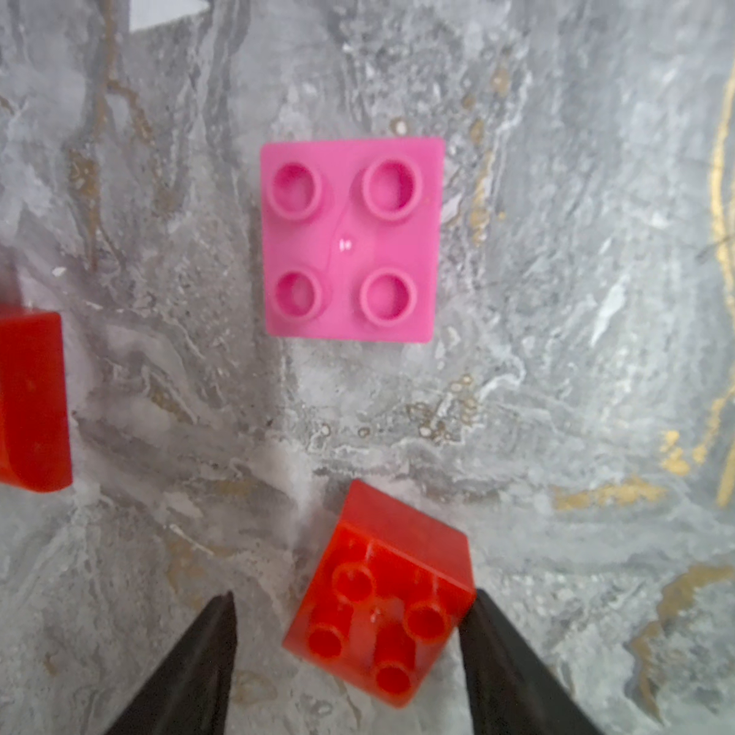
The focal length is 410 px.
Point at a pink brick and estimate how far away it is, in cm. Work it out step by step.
Pixel: (348, 195)
Endpoints: (263, 240), (438, 240)
Apparent size = 438 - 263 = 175 px
Actual size ~ 3.0 cm
Depth = focal length * actual size / apparent size = 410 * 3.0 / 175 = 7.0 cm
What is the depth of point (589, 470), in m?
0.091
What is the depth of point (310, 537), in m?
0.108
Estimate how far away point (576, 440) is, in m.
0.090
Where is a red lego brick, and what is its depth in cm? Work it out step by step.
Pixel: (389, 595)
Endpoints: (319, 563), (451, 631)
Apparent size = sqrt((451 - 319)**2 + (631 - 563)**2) = 148 px
Actual size ~ 2.9 cm
Depth = focal length * actual size / apparent size = 410 * 2.9 / 148 = 8.0 cm
